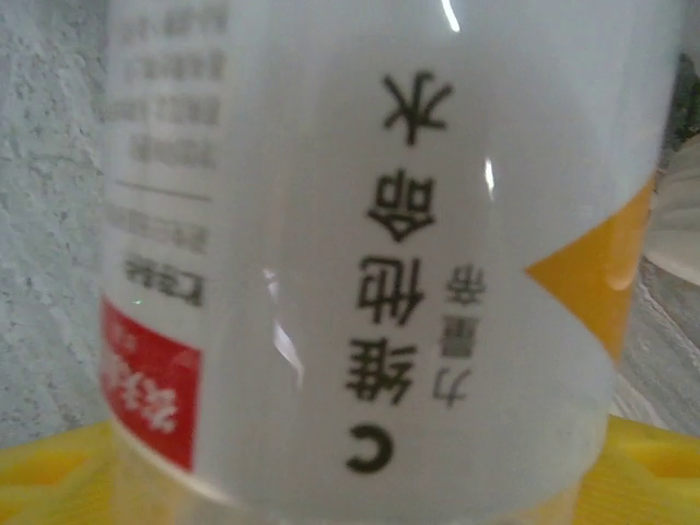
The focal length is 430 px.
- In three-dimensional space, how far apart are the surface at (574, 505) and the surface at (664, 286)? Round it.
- 0.05 m
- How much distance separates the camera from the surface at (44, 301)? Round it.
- 0.10 m
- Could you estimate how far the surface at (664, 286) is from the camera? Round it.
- 0.10 m
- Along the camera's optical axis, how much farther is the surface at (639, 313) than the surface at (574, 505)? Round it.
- 0.02 m
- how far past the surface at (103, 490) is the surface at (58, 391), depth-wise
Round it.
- 0.04 m
